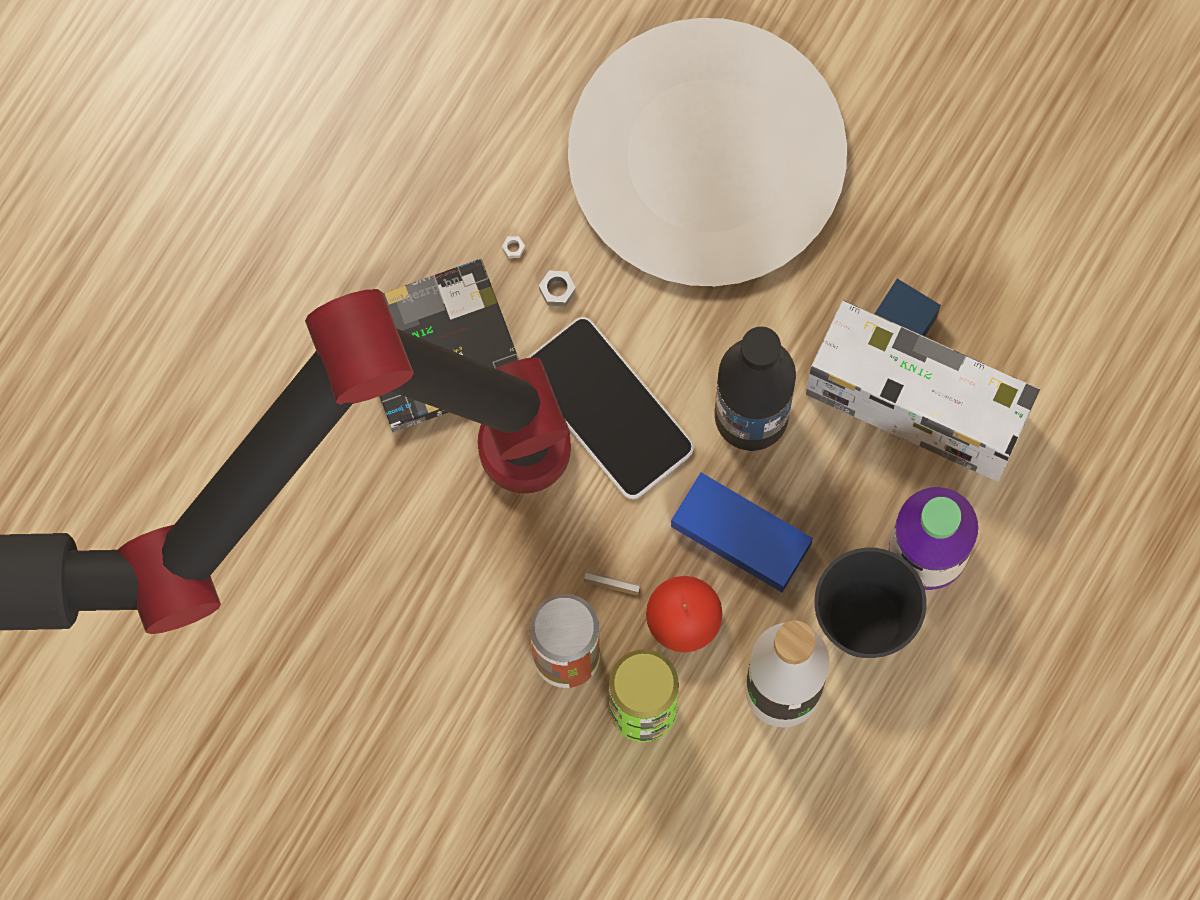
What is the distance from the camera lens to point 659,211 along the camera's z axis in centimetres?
335.2

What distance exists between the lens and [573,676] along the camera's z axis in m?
3.217

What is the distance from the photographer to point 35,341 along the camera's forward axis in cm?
333.5

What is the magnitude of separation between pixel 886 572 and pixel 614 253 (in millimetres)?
348

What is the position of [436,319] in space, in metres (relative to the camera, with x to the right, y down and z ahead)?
(-0.131, -0.105, 3.312)

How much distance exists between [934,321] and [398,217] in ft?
1.452

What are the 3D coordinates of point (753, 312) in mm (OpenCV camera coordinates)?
(124, -111, 3337)

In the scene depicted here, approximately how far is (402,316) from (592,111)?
0.760 ft

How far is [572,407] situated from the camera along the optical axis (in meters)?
3.313

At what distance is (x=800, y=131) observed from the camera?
132.30 inches

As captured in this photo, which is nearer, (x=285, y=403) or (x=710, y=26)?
(x=285, y=403)

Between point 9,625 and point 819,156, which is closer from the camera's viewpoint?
point 9,625

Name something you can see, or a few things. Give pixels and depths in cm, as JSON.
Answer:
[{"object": "cup", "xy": [870, 602], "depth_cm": 328.2}, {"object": "plate", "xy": [707, 152], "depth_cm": 336.2}]

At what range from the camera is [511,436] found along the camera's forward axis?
3.143 metres

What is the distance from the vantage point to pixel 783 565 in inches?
128.52

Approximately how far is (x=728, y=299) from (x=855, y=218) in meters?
0.124

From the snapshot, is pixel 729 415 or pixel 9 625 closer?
pixel 9 625

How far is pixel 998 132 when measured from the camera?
3.368m
